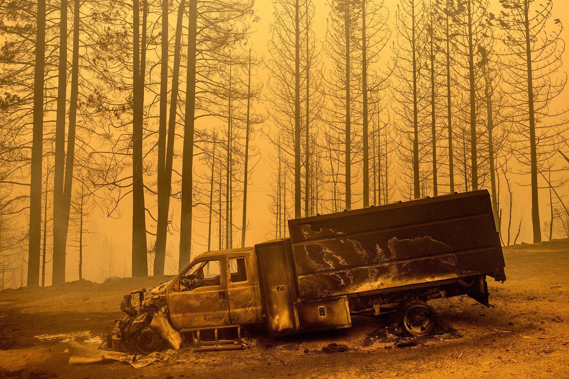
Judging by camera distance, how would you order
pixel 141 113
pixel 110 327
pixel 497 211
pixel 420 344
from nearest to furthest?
pixel 420 344
pixel 110 327
pixel 141 113
pixel 497 211

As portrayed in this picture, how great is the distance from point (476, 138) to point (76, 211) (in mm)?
27236

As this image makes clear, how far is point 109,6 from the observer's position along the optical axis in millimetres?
19346

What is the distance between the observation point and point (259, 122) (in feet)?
74.0

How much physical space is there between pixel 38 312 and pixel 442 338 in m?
11.4

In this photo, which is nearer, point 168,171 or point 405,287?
point 405,287

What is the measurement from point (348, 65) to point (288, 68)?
3460 millimetres

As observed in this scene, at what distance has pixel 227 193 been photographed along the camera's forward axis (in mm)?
26876

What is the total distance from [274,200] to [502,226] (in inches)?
1151

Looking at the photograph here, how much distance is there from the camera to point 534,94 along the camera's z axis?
2222 centimetres

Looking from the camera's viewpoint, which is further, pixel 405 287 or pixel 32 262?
pixel 32 262

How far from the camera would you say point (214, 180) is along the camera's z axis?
27920 millimetres

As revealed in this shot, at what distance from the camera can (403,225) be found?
7.36 meters

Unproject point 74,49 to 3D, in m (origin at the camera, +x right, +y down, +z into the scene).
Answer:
(-10.47, -6.94, 20.01)

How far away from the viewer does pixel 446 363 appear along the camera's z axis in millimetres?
5995

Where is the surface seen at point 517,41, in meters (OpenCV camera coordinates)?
(13.06, -8.32, 22.37)

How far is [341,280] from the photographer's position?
7370 mm

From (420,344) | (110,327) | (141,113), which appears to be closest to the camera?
(420,344)

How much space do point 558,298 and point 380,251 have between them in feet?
17.6

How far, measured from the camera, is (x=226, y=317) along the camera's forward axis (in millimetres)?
7690

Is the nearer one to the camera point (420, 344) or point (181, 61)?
point (420, 344)

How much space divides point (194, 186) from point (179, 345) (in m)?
15.2

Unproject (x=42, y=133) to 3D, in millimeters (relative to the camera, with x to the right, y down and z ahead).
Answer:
(-11363, -2636, 18859)
